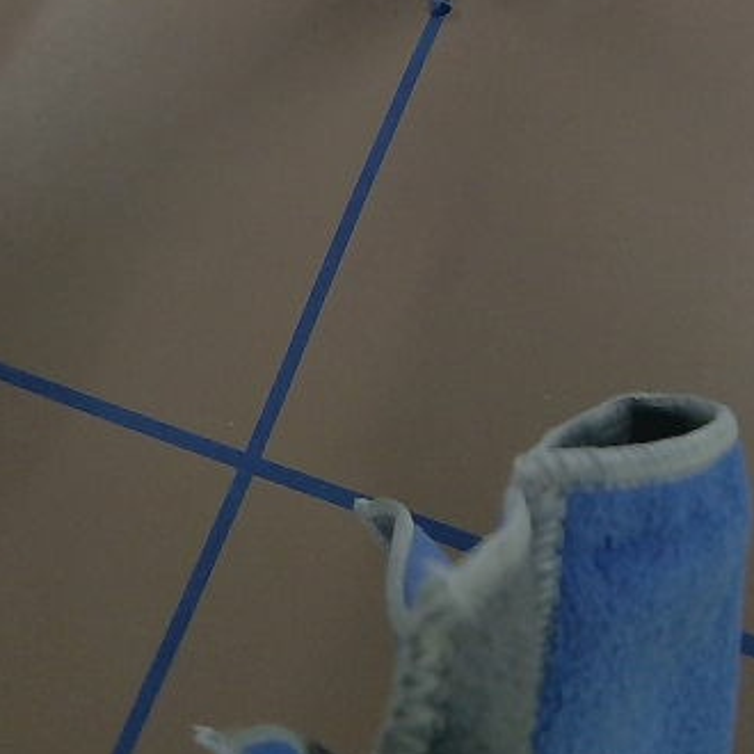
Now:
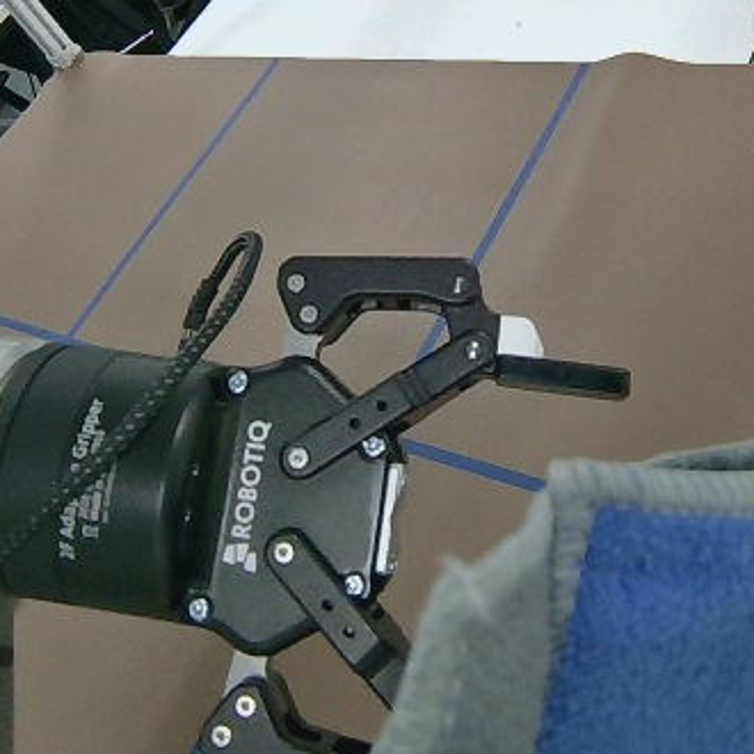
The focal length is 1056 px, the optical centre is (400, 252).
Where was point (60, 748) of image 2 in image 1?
out of view
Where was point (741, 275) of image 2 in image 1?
[125, 114]
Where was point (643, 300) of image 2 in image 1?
[31, 136]
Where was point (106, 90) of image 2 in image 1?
out of view
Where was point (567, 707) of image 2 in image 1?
moved
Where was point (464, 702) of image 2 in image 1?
moved
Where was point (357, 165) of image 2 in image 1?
out of view
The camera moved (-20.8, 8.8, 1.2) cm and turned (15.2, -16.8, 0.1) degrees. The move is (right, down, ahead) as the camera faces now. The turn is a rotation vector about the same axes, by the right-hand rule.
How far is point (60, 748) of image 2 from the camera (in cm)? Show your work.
In image 1: out of view, so can't triangulate
Depth ≈ 73.2 cm
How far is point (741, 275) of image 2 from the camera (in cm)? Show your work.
In image 1: (125, 114)
Lens distortion: small
Without the rotation = (125, 114) rotated by (-15.2, 16.8, -0.1) degrees = (442, 398)
Shift in x = 442 − 741 = -299 px
Pixels from centre = 442 − 400 = 42 px
Depth = (focal length × move right − pixels from centre × move ahead) / shift = (1056 × (-20.8) − 42 × 1.2) / (-299) = (-21964.8 − 50.4) / (-299) = -22015.2 / (-299) = 73.6 cm
